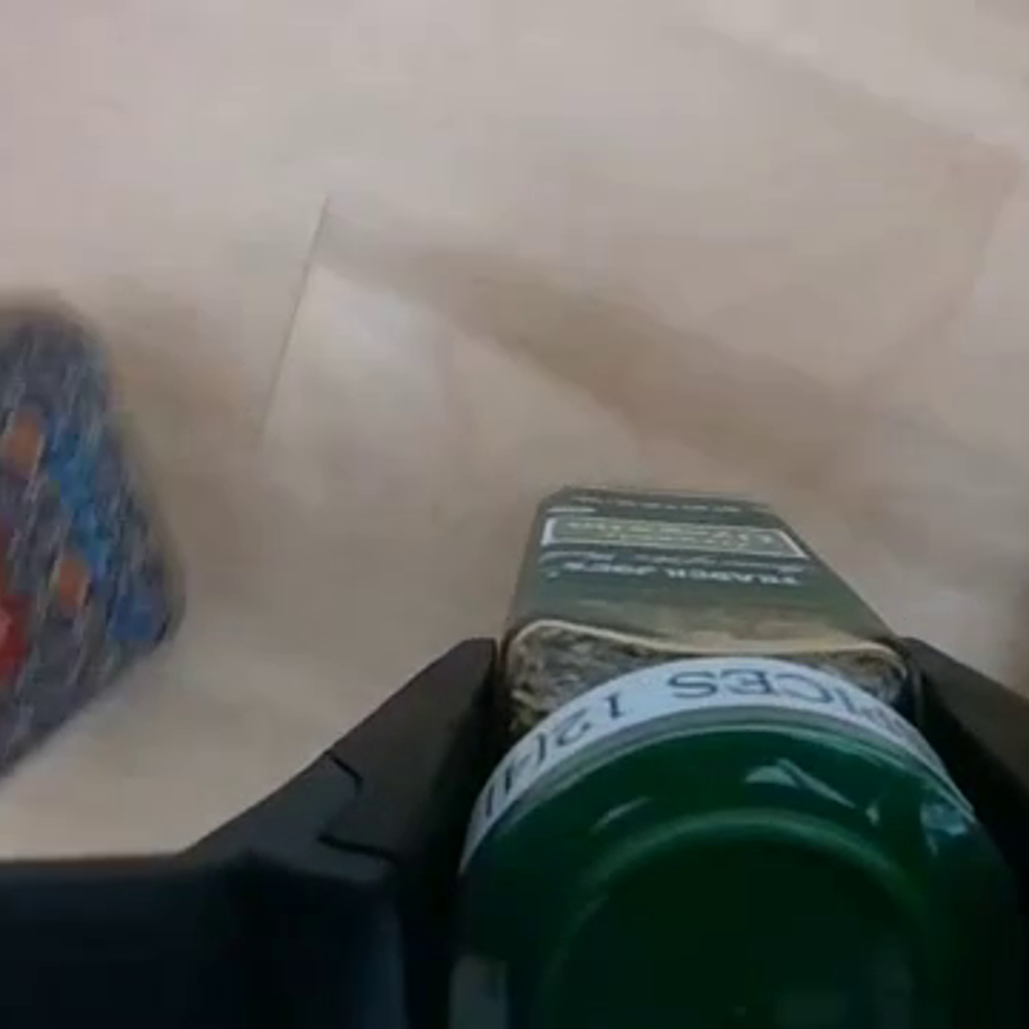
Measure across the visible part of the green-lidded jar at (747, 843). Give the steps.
Physical span ≈ 3.8 cm
Opposite edges: (467, 843), (990, 843)
Span in the image = 990 - 467 = 523 px
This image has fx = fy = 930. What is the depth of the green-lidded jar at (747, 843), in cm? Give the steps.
Depth = focal length * physical span / span in the image = 930 * 3.8 / 523 = 6.8 cm
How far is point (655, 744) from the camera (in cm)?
6.4
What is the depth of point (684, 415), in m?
0.16
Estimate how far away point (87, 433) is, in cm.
14.6
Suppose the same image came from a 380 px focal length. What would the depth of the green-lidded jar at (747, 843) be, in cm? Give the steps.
Depth = focal length * physical span / span in the image = 380 * 3.8 / 523 = 2.8 cm
